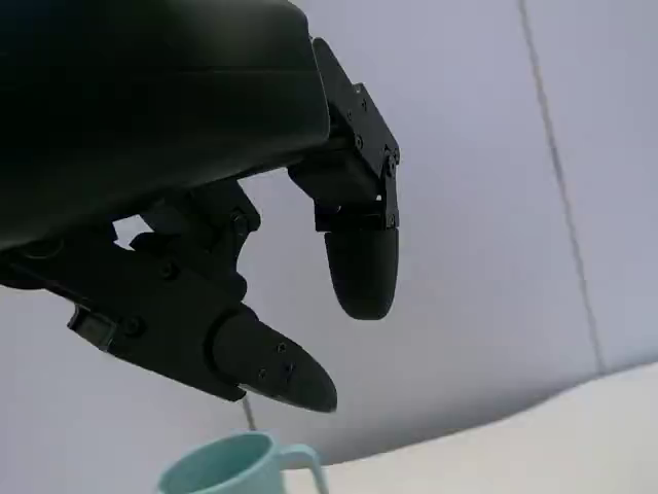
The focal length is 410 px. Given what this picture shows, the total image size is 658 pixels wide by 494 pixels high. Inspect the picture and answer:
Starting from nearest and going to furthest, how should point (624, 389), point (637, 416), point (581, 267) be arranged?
point (637, 416) → point (624, 389) → point (581, 267)

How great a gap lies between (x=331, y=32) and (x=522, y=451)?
0.471 metres

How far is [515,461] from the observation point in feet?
1.156

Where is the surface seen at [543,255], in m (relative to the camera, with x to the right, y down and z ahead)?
(0.243, 0.009, 0.469)

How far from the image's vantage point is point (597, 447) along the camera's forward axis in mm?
342

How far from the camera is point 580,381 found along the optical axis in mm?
476

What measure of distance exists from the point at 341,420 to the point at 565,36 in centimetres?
51.3

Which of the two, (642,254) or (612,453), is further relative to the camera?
(642,254)

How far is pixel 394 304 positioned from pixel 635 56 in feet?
1.323

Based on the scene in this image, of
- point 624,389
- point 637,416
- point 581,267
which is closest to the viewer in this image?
point 637,416

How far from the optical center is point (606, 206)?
0.470 m

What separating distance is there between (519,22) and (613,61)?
0.391ft

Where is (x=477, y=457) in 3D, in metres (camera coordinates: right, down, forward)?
(0.133, 0.196, 0.375)

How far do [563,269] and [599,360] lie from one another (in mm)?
119

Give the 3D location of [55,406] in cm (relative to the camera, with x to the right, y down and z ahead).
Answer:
(-31.3, 17.7, 44.7)

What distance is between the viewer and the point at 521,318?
0.471 metres

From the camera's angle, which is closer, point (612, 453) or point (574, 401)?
point (612, 453)

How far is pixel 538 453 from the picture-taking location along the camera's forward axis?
356 millimetres

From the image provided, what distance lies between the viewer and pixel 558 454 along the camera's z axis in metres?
0.347

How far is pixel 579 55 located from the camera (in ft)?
1.516

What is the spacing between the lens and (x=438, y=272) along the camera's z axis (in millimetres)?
466

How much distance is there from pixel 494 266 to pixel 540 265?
0.182 feet

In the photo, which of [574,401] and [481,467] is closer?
[481,467]
